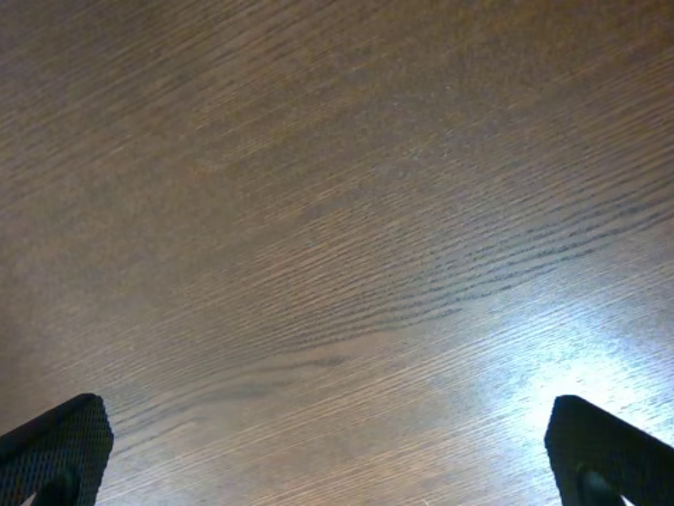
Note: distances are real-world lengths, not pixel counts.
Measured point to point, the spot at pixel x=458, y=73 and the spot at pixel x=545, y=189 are 3.1 inches apart.
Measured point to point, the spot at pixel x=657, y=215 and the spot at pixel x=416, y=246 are 5.3 inches apart.
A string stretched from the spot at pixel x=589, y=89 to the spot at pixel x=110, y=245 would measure 11.1 inches.
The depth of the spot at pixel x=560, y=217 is 10.1 inches.
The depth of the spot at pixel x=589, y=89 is 9.5 inches.
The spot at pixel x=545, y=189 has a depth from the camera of 10.0 inches.
